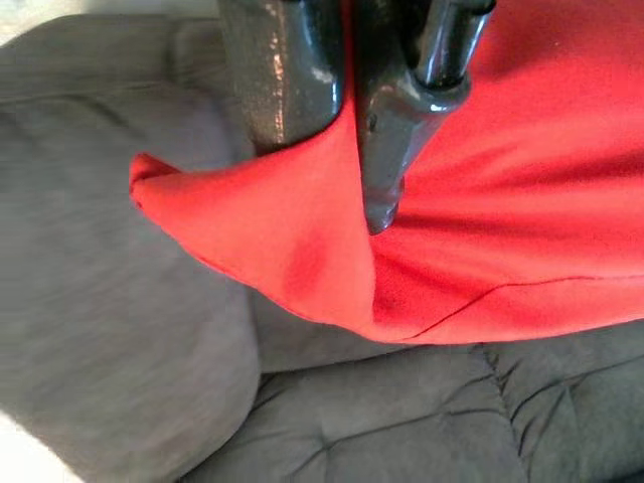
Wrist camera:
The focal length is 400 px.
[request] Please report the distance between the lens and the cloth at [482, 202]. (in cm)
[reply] Around 11.5 cm.
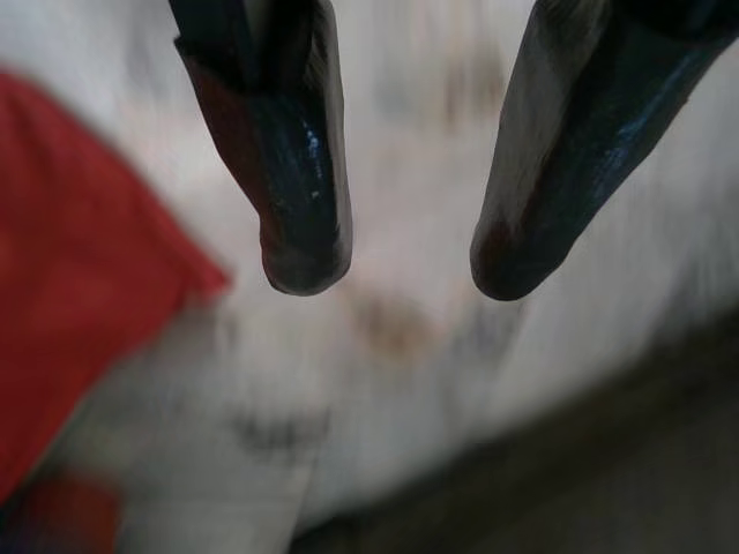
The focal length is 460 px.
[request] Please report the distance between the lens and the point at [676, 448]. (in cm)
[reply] Around 74.3 cm.
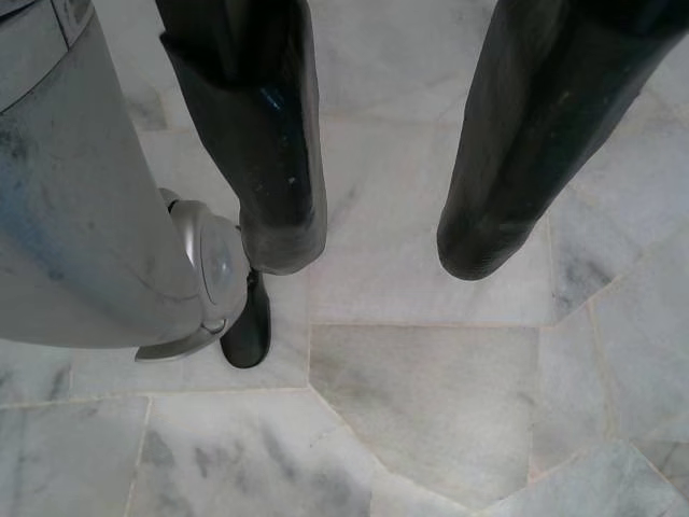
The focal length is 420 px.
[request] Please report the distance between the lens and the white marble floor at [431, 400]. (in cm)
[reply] Around 59.1 cm.
